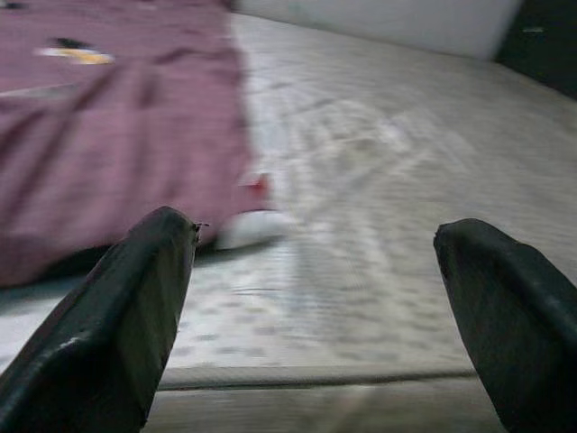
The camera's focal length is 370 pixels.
<question>Depth of the point at column 388, row 372 from the viewer?
(1) 45.3 cm
(2) 25.2 cm</question>
<answer>2</answer>
<question>Does the point at column 147, row 94 appear deeper in the image than the point at column 424, row 391?
(1) Yes
(2) No</question>
<answer>1</answer>
<question>Depth estimate for the point at column 47, row 105, please.
(1) 46.9 cm
(2) 27.3 cm
(3) 80.5 cm
(4) 15.9 cm</question>
<answer>2</answer>
<question>Can you tell me whether the point at column 288, row 335 or the point at column 465, row 318 is closer to the camera?
(1) the point at column 465, row 318
(2) the point at column 288, row 335</question>
<answer>1</answer>
